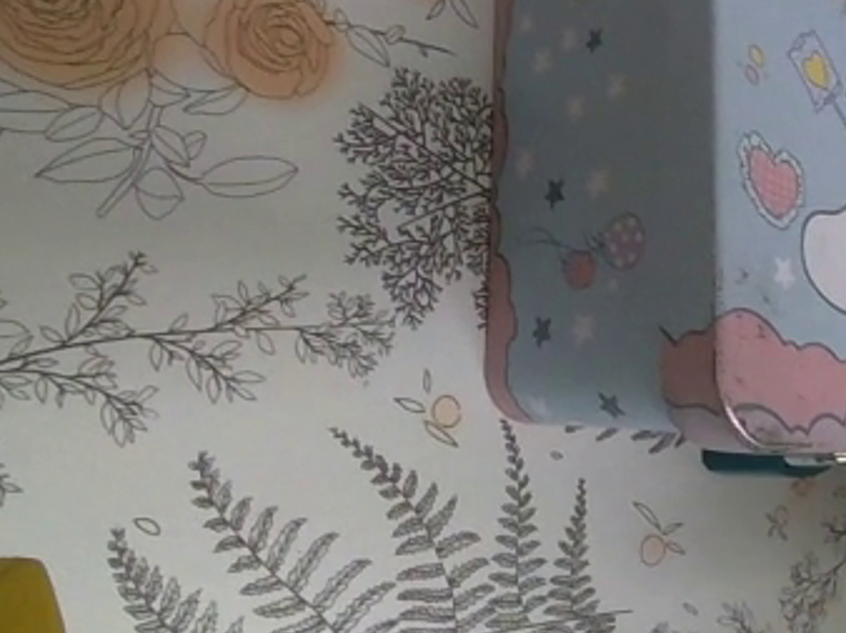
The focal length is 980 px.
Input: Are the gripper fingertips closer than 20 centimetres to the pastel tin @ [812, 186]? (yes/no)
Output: yes
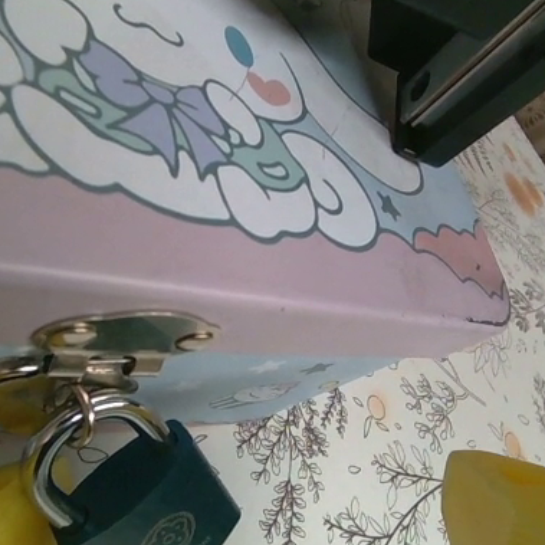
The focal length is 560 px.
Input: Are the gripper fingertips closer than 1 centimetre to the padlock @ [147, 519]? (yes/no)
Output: no
